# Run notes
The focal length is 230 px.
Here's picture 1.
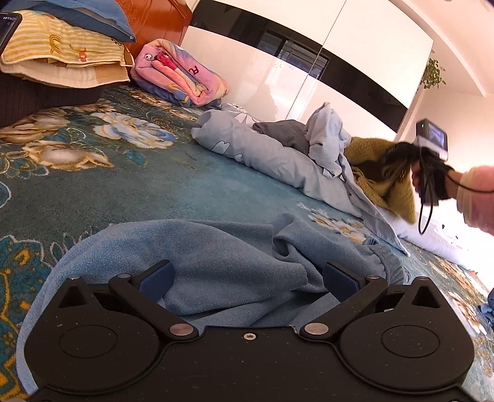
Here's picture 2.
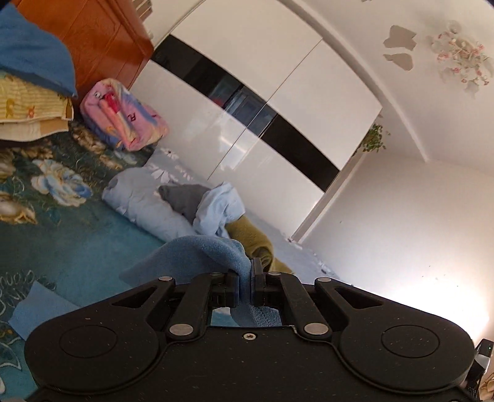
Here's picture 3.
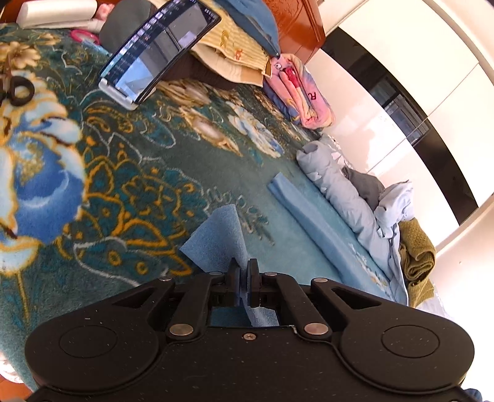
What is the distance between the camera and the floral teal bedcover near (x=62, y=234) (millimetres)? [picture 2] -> 319mm
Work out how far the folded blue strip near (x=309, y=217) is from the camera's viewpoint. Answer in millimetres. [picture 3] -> 379mm
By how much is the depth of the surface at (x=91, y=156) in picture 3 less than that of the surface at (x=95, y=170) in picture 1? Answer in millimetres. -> 67mm
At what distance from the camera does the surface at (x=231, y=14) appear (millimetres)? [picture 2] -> 1523mm
